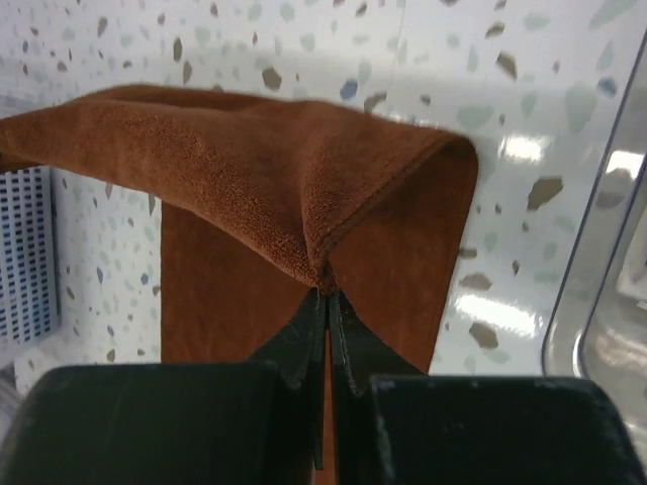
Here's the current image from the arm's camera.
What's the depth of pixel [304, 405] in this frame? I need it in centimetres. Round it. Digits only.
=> 5
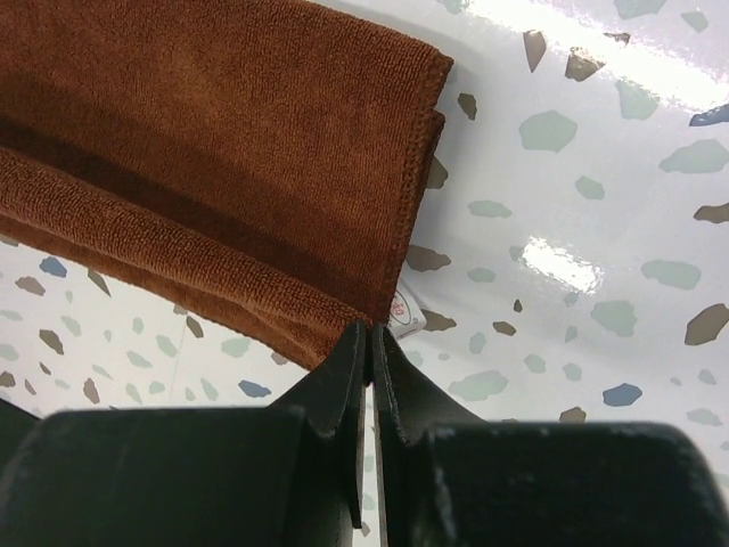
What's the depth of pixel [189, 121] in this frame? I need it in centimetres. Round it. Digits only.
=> 19
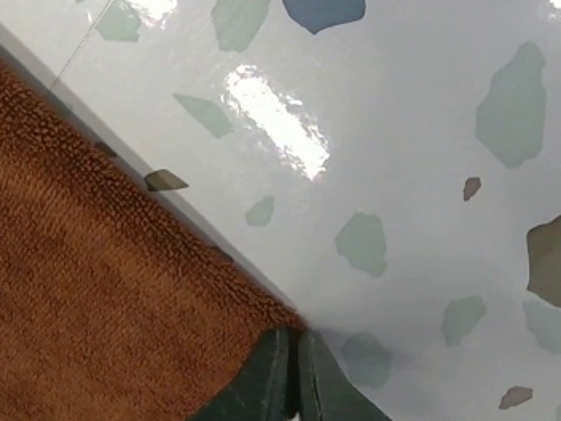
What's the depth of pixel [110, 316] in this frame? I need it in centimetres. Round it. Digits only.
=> 15
